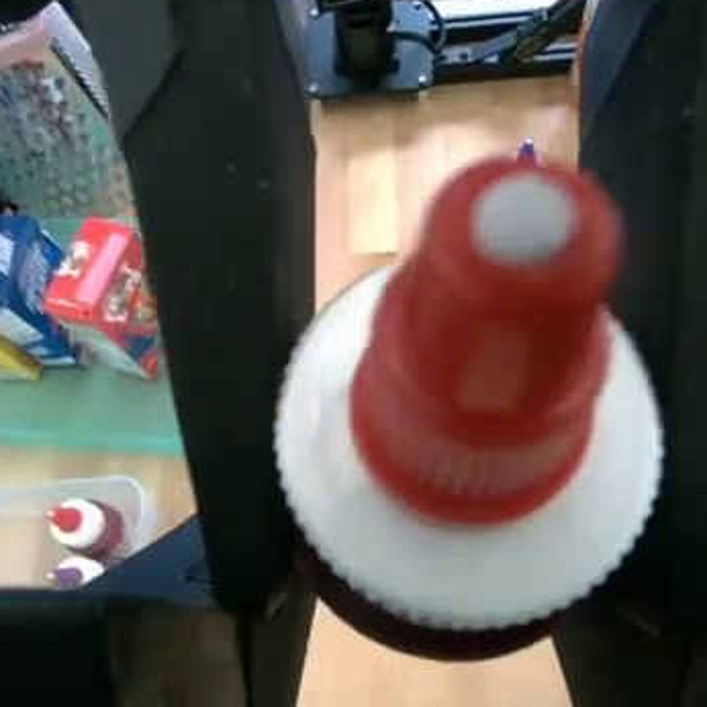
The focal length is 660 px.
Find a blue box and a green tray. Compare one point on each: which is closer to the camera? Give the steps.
Blue box: at (19, 254), depth ≈ 46.8 cm
Green tray: at (92, 409), depth ≈ 54.3 cm
Compare the depths: 46.8 < 54.3
Closer to the camera: blue box
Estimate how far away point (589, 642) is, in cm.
7.7
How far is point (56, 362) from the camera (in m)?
0.544
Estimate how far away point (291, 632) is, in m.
0.077
